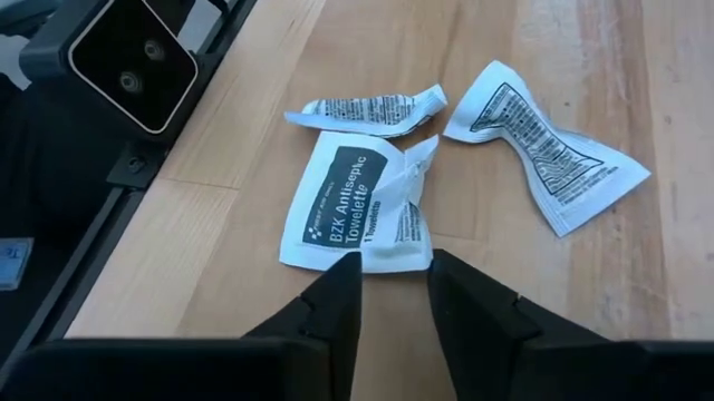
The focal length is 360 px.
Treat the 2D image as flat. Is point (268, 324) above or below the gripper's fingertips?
Below
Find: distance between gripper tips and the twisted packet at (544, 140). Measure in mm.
About 63 mm
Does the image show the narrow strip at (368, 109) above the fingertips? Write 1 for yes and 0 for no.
1
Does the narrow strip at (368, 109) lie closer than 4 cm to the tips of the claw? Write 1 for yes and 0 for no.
0
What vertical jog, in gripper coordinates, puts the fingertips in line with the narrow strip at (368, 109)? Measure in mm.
40 mm up
